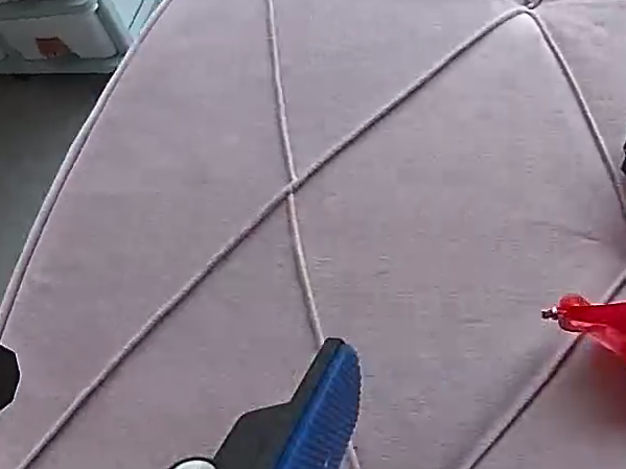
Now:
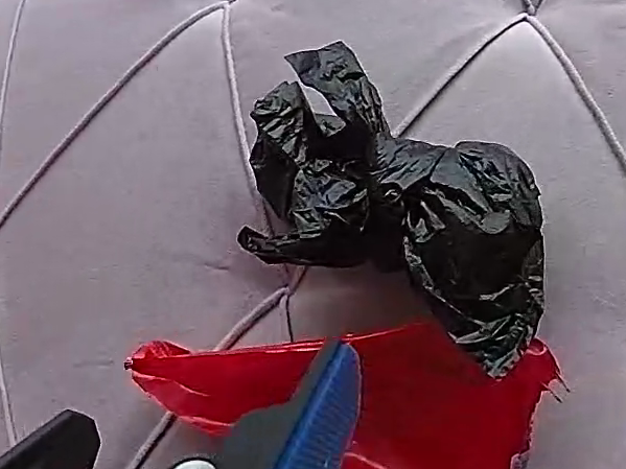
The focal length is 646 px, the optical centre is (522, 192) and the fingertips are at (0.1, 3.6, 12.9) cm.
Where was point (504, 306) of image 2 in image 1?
out of view
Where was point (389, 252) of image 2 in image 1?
out of view
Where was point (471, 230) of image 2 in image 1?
out of view
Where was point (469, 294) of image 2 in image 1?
out of view
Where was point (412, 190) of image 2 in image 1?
out of view
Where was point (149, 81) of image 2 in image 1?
[476, 67]
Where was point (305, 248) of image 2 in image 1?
out of view
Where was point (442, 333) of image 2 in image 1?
out of view
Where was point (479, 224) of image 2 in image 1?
out of view
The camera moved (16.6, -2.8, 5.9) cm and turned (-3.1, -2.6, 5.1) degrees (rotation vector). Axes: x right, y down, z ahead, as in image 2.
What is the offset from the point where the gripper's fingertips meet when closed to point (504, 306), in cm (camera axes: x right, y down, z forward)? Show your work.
In image 1: out of view, so can't triangulate
Depth ≈ 19.8 cm
Right of the camera = (x - centre x) × depth / focal length = (504 - 522) × 19.8 / 646 = -0.6 cm
Down from the camera = (y - centre y) × depth / focal length = (306 - 192) × 19.8 / 646 = 3.5 cm
From the fingertips = (right, down, depth) - fingertips = (-0.6, 3.5, 19.8) - (0.1, 3.6, 12.9) = (-0.7, -0.1, 6.9) cm
Would the fingertips close on that exact spot? no
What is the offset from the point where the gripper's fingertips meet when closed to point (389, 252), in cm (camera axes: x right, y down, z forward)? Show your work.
In image 1: out of view, so can't triangulate
Depth ≈ 21.7 cm
Right of the camera = (x - centre x) × depth / focal length = (389 - 522) × 21.7 / 646 = -4.5 cm
Down from the camera = (y - centre y) × depth / focal length = (252 - 192) × 21.7 / 646 = 2.0 cm
From the fingertips = (right, down, depth) - fingertips = (-4.5, 2.0, 21.7) - (0.1, 3.6, 12.9) = (-4.6, -1.6, 8.8) cm
Would the fingertips close on that exact spot? no
